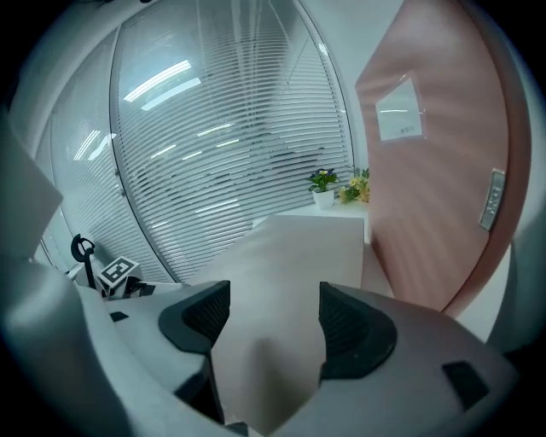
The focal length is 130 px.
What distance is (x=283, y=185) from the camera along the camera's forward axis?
1.747ft

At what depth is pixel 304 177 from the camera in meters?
0.53

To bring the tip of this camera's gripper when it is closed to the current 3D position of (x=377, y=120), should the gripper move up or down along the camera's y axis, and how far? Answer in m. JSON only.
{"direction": "up", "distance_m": 0.195}

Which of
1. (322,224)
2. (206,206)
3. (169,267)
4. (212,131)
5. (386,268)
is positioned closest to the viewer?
(386,268)

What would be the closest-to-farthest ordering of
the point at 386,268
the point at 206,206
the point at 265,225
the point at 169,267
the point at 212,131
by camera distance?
1. the point at 386,268
2. the point at 265,225
3. the point at 212,131
4. the point at 206,206
5. the point at 169,267

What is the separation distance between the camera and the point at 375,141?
154 millimetres

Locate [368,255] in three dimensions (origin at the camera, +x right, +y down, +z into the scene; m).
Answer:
(0.182, 0.071, 0.212)

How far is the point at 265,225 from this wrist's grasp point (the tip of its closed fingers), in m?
0.21

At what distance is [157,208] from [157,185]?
0.11 metres

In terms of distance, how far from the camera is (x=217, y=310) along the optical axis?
6.6 cm

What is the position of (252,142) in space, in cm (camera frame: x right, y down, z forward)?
(-8.2, -30.2, 46.2)

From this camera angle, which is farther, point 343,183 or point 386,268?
point 343,183

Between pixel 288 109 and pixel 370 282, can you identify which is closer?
pixel 370 282

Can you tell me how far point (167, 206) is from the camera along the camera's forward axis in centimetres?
49.0

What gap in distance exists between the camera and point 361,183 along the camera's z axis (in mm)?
413

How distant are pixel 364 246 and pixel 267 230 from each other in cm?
21.5

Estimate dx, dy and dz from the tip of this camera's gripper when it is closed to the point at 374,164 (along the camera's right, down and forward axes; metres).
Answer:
(0.181, -0.147, 0.074)

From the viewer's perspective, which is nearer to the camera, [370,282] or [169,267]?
[370,282]

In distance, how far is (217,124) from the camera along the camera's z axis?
0.41 m

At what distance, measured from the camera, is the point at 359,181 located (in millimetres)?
415

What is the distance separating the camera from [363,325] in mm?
37

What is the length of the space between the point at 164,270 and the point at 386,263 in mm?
921

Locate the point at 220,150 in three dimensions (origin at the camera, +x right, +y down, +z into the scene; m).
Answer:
(-0.210, -0.268, 0.453)

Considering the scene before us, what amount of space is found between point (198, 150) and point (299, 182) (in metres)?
0.44

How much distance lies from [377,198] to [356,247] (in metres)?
0.10

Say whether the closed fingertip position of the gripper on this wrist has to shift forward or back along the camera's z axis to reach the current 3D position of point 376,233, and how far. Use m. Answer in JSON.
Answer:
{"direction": "forward", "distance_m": 0.097}

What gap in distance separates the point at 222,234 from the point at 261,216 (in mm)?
202
